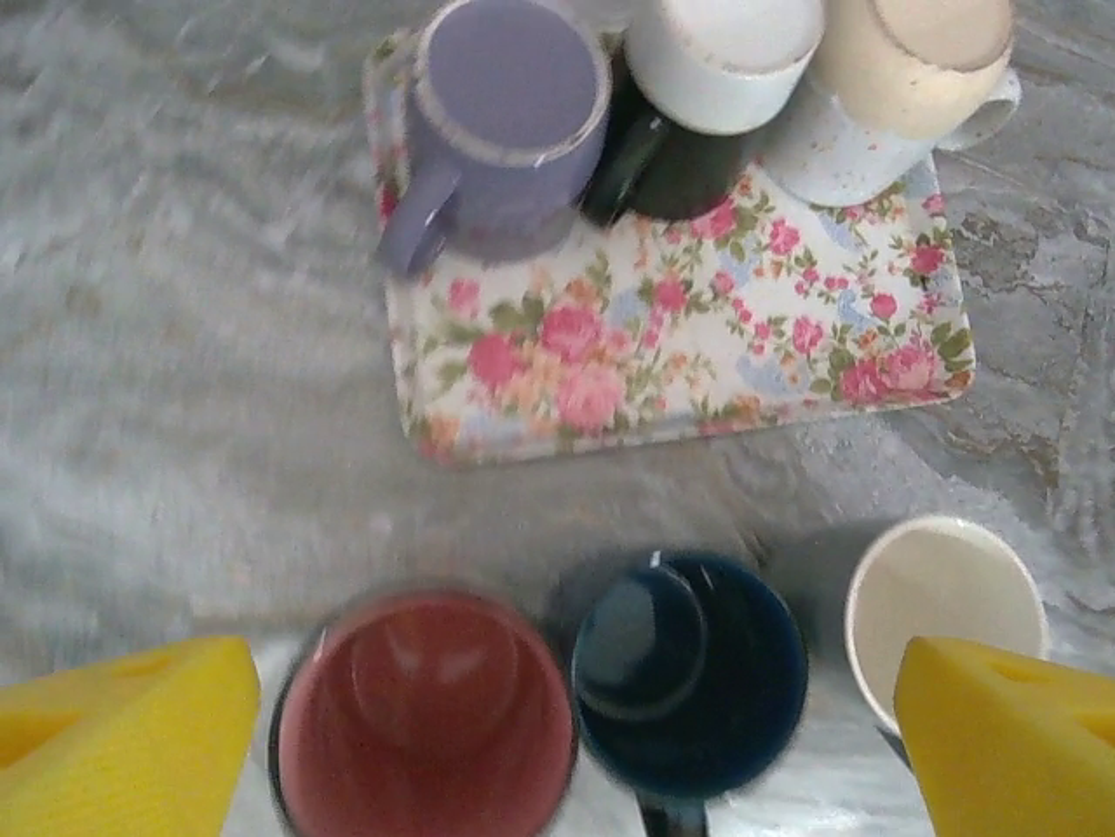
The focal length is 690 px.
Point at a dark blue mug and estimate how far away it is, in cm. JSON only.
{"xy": [687, 689], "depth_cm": 31.6}
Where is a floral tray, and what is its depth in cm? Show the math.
Location: (769, 313)
Edges: (664, 226), (694, 435)
Apparent size = sqrt((694 - 664)**2 + (435 - 226)**2) = 211 px
Actual size ~ 10.8 cm
Distance from the camera = focal length * actual size / apparent size = 690 * 10.8 / 211 = 35.3 cm
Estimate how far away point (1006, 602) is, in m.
0.25
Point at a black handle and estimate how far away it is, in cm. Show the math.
Location: (621, 170)
Edges: (594, 221), (654, 111)
Apparent size = sqrt((654 - 594)**2 + (221 - 111)**2) = 125 px
Actual size ~ 5.1 cm
Distance from the camera = focal length * actual size / apparent size = 690 * 5.1 / 125 = 28.2 cm
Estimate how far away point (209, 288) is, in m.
0.31
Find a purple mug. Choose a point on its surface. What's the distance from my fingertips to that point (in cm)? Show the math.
Where the fingertips would meet: at (575, 676), depth ~ 9.3 cm
Purple mug: at (509, 95), depth ~ 25.6 cm
Ahead = object depth - fingertip depth = 25.6 - 9.3 = 16.3 cm
Right of the fingertips ~ -2.3 cm
Down from the fingertips ~ -15.7 cm
Distance = sqrt(ahead**2 + right**2 + down**2) = sqrt(16.3**2 + (-2.3)**2 + (-15.7)**2) = 22.7 cm
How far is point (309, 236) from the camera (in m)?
0.32
